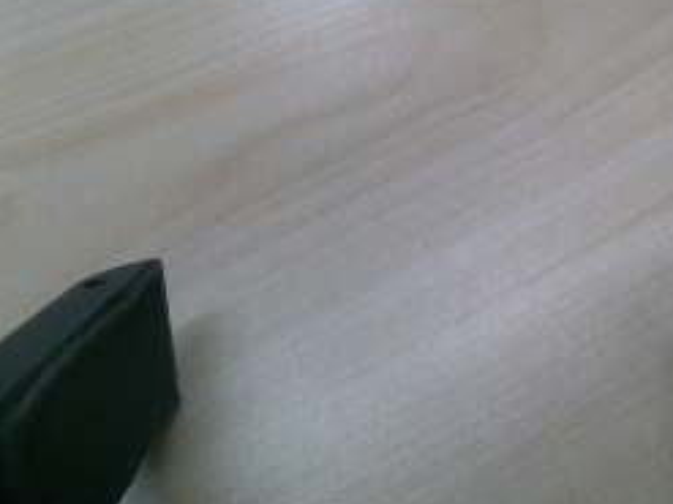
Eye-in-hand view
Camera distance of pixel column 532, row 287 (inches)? around 4.1 in
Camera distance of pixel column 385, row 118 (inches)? around 4.9 in
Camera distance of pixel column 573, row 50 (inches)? around 5.1 in
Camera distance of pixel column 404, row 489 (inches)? around 3.6 in
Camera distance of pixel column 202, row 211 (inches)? around 4.6 in
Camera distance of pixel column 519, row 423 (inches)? around 3.7 in
